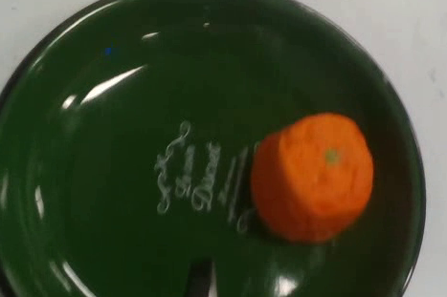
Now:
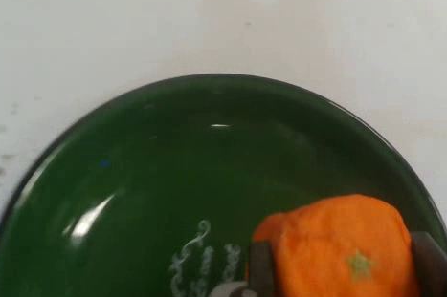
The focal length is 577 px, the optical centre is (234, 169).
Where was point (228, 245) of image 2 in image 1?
[209, 144]
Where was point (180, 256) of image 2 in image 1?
[164, 156]
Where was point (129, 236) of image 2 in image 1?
[114, 138]
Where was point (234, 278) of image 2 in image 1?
[216, 173]
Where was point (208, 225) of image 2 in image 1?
[188, 126]
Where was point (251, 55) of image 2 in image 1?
out of view
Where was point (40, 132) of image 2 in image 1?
[17, 41]
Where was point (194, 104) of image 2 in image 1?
[171, 10]
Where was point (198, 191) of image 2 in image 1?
[177, 96]
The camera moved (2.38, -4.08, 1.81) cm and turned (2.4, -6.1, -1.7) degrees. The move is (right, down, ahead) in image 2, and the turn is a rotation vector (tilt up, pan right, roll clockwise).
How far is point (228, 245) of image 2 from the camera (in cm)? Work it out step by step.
Match in image 1: (209, 144)
Lens distortion: small
Corrected for the turn = (209, 144) rotated by (-2.4, 6.1, 1.7) degrees = (271, 168)
Shift in y = 168 - 245 = -77 px
Pixels from centre = 168 - 169 = -1 px
Depth = (focal length * move down - pixels from centre * move ahead) / shift = (577 * (-4.08) - (-1) * 1.81) / (-77) = (-2354.16 - (-1.81)) / (-77) = -2352.35 / (-77) = 30.5 cm
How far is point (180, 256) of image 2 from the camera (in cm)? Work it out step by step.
Match in image 1: (164, 156)
Lens distortion: small
Corrected for the turn = (164, 156) rotated by (-2.4, 6.1, 1.7) degrees = (226, 179)
Shift in y = 179 - 256 = -77 px
Pixels from centre = 179 - 169 = 10 px
Depth = (focal length * move down - pixels from centre * move ahead) / shift = (577 * (-4.08) - 10 * 1.81) / (-77) = (-2354.16 - 18.1) / (-77) = -2372.26 / (-77) = 30.8 cm
